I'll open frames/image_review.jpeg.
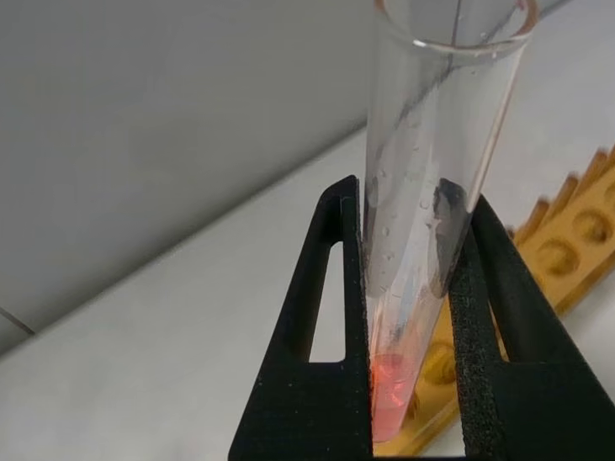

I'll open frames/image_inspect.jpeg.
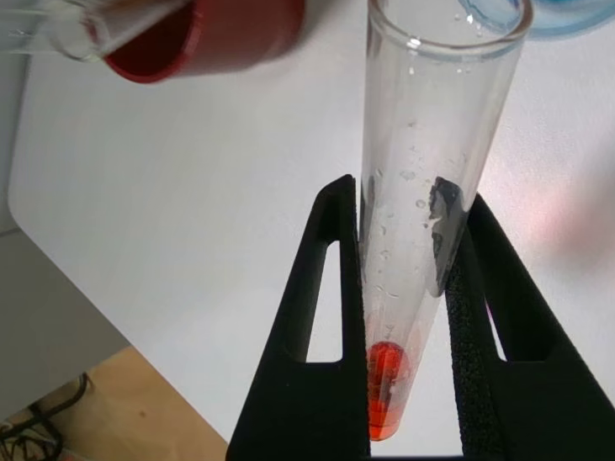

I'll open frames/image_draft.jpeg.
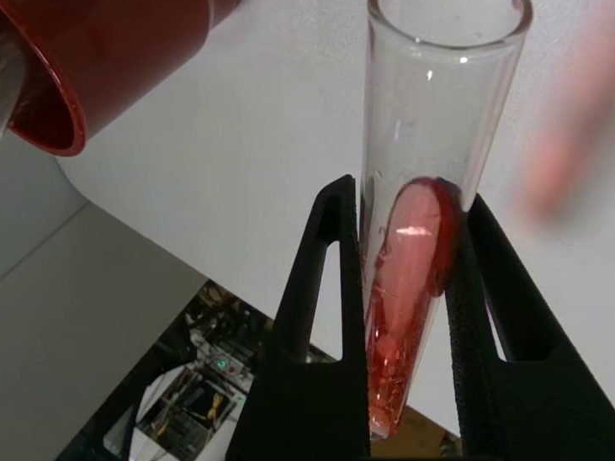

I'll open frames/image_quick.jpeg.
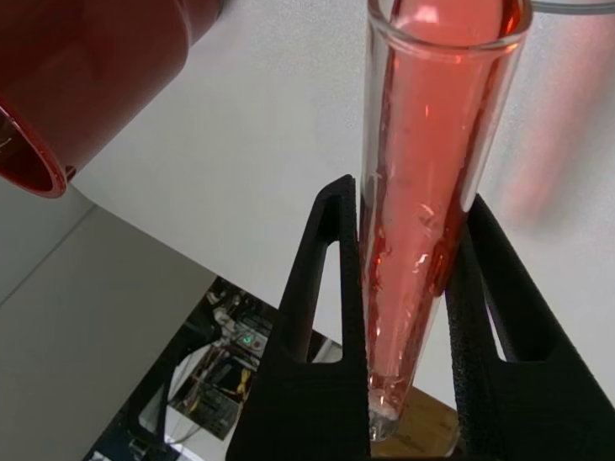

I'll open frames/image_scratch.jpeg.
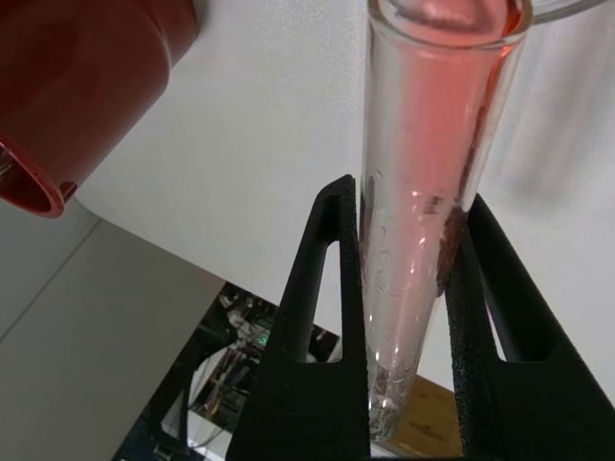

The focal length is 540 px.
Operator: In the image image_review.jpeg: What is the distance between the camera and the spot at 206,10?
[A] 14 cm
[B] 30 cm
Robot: B
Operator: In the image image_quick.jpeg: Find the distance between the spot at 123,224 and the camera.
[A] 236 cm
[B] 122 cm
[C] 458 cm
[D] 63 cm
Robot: D
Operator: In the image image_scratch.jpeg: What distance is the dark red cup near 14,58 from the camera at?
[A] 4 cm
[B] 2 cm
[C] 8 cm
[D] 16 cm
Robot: D
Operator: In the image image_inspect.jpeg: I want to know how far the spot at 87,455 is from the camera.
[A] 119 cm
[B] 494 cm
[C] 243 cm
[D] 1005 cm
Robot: C
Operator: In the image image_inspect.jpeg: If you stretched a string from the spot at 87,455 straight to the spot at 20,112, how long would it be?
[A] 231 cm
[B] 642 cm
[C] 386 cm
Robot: A
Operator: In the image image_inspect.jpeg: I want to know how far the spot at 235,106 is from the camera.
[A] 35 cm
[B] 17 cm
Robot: A
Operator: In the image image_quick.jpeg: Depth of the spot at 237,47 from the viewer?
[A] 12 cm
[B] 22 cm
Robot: B
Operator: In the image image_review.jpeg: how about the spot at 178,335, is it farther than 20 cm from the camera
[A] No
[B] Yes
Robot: B
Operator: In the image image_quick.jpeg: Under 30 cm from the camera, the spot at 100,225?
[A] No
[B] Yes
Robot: A
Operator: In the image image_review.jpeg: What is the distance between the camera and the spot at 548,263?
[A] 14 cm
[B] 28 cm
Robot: B
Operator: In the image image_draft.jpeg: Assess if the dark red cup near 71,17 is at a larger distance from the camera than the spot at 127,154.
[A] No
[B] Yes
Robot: A
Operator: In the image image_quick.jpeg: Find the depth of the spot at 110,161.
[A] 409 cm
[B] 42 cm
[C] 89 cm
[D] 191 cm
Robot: B
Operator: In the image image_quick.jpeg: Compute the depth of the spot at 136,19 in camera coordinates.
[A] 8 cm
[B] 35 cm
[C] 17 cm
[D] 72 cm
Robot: C
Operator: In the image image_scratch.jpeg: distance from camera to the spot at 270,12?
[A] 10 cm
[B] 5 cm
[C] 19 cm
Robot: C
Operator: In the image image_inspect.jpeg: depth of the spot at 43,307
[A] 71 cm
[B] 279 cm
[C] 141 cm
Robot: A
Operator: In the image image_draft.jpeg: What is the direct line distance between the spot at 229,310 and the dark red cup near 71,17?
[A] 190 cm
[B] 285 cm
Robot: B
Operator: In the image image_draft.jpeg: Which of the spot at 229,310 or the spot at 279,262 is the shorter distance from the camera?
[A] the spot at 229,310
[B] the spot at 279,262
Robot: B
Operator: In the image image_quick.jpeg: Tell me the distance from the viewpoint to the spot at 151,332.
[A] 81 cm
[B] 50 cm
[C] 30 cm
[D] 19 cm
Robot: A
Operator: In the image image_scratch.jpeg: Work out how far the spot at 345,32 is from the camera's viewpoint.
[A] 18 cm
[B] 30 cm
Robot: A
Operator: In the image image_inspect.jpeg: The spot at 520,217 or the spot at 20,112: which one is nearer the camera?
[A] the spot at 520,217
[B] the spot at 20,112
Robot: A
